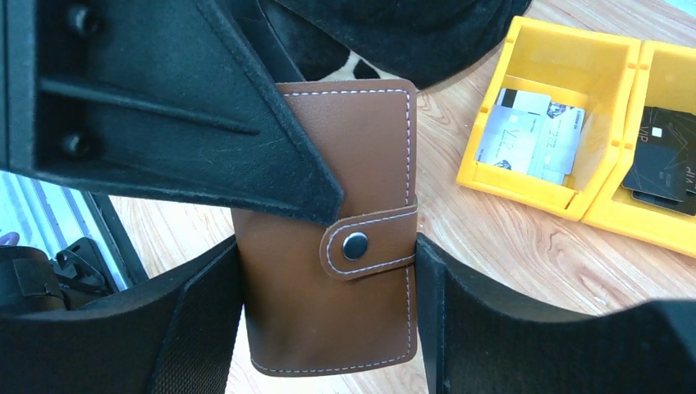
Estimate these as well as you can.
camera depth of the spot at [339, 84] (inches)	4
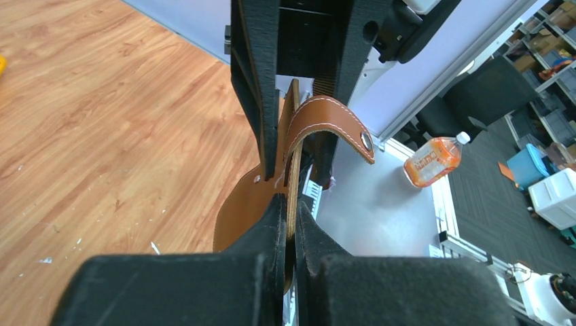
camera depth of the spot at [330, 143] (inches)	6
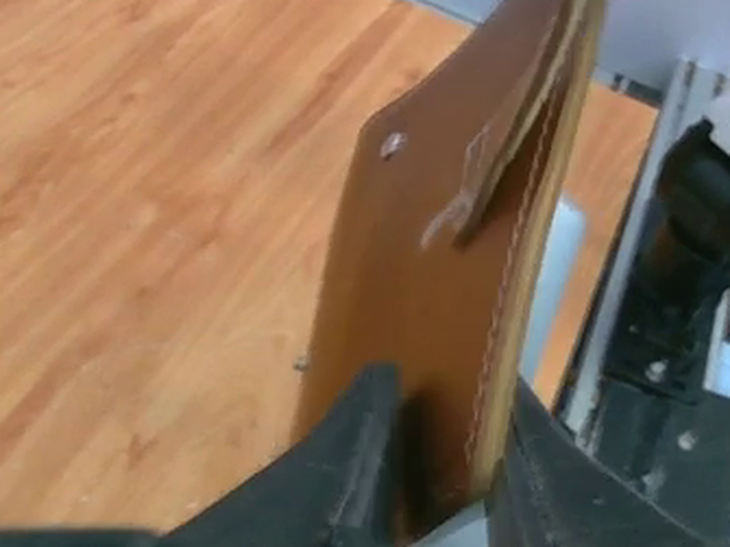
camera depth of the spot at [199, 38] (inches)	30
